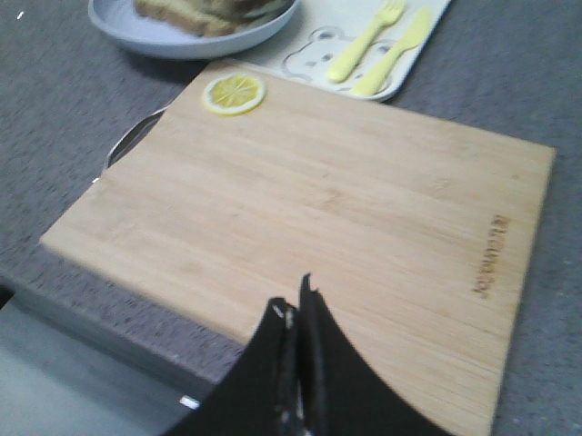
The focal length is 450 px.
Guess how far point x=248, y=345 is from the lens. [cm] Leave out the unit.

8.9

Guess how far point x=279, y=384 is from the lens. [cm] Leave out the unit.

7.5

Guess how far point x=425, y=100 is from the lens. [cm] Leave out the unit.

43.2

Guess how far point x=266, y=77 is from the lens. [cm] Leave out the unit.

43.9

